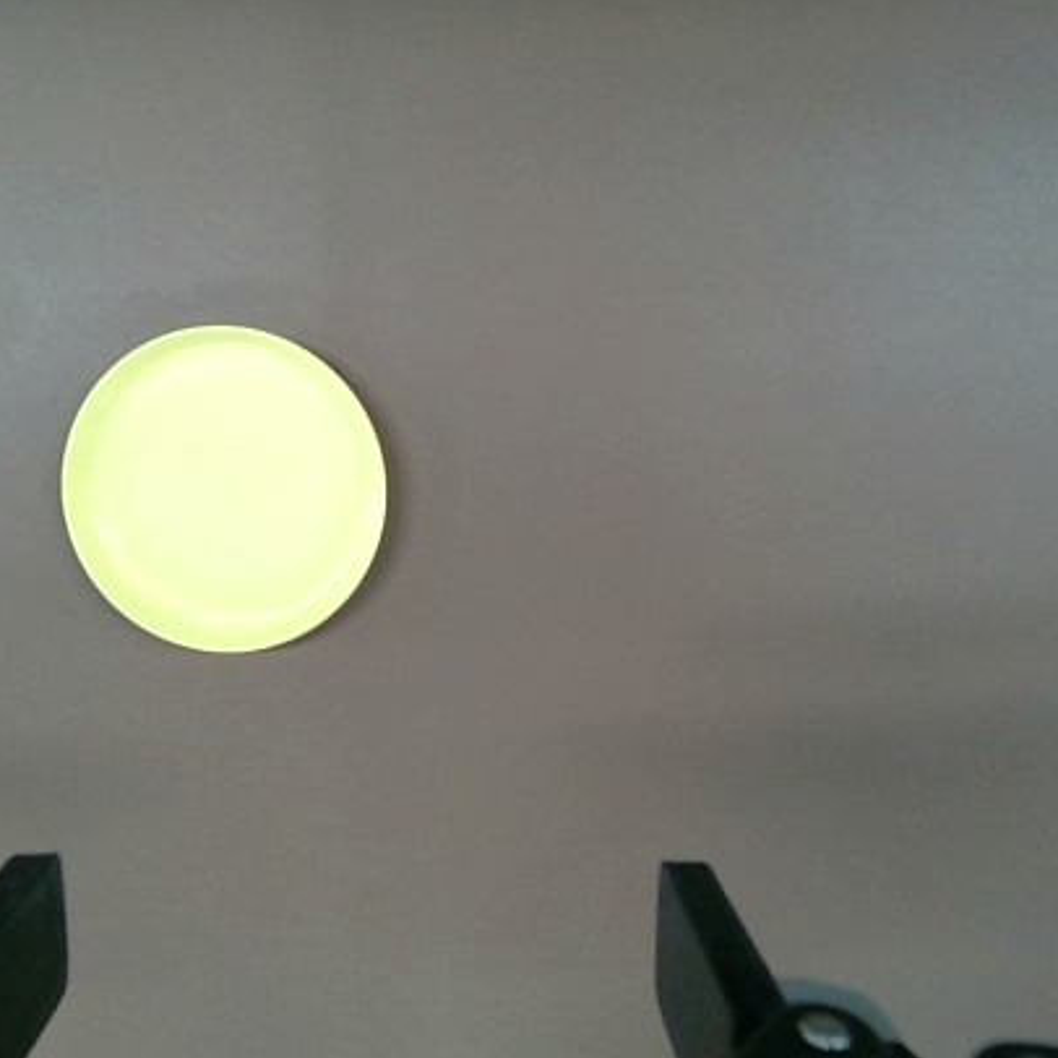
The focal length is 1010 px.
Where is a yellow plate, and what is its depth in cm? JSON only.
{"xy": [220, 462], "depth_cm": 57.8}
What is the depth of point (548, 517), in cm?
57.2
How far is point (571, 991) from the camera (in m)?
0.593
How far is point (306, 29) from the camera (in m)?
0.552
